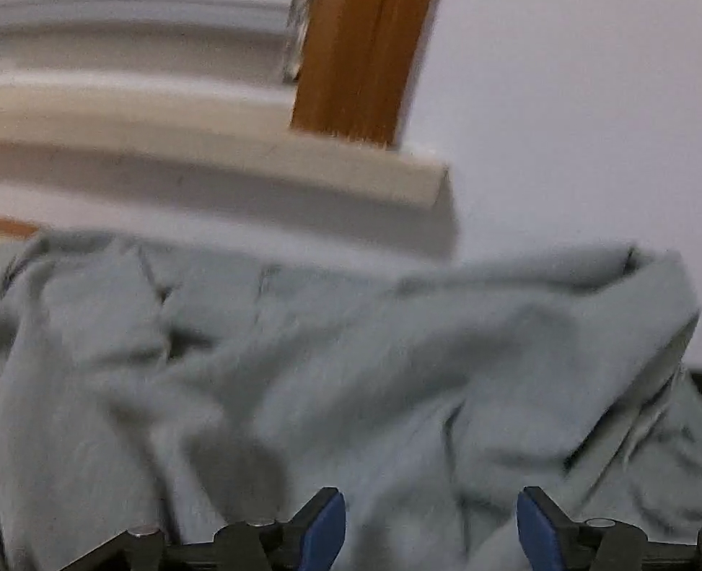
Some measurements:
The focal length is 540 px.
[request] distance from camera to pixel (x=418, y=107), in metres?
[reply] ~0.336 metres
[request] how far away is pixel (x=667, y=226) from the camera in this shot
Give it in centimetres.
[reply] ~36.0 centimetres
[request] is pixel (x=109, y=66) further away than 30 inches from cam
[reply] No
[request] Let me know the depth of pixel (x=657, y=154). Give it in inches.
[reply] ~13.4 inches
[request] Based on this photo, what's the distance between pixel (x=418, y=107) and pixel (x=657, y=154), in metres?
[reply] ~0.177 metres
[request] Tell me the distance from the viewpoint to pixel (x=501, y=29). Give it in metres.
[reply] ~0.312 metres
